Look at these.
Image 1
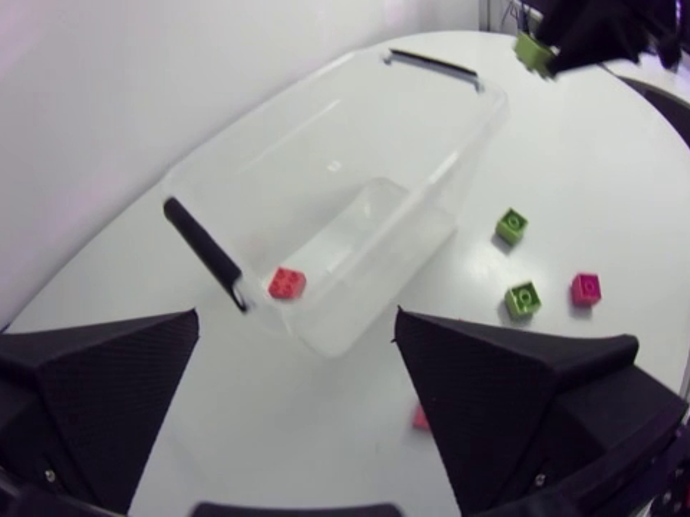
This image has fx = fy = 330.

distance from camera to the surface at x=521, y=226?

36.1 cm, roughly.

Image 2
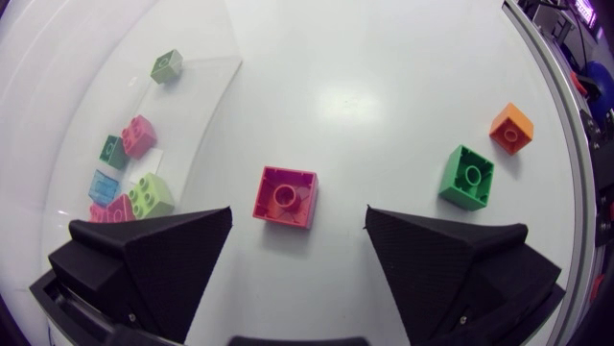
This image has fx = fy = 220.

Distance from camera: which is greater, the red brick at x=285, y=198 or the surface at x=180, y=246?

The red brick at x=285, y=198 is more distant.

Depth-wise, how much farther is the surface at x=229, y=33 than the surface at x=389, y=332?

Close to 7.6 cm.

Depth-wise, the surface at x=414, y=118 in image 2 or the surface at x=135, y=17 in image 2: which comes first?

the surface at x=414, y=118 in image 2

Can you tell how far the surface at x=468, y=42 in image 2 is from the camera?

17.1 cm or so.

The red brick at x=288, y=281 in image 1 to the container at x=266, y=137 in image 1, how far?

Just about 15.5 cm.

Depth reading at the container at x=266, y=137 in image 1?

About 29.2 cm from the camera.

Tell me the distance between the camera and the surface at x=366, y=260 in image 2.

Roughly 11.9 cm from the viewpoint.

